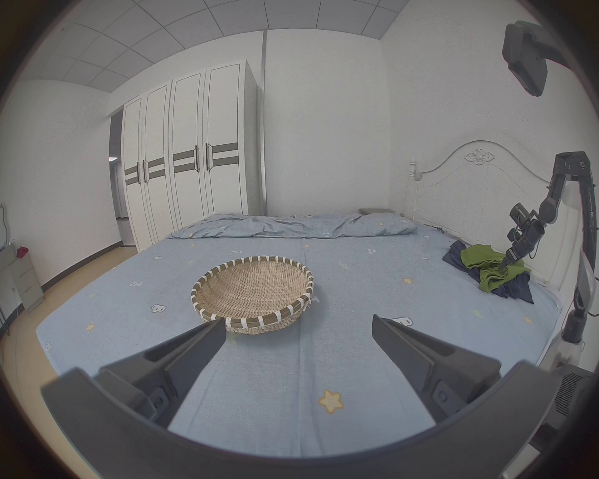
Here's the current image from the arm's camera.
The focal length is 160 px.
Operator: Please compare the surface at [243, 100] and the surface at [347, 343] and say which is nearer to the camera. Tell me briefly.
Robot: Should be the surface at [347, 343].
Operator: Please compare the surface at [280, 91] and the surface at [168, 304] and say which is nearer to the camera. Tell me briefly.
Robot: Should be the surface at [168, 304].
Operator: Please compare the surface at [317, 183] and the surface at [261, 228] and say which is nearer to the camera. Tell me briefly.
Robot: Should be the surface at [261, 228].
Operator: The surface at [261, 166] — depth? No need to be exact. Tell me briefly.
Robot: Close to 1715 mm.
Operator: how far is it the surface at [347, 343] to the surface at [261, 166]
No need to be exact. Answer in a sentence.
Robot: It's about 1854 mm.
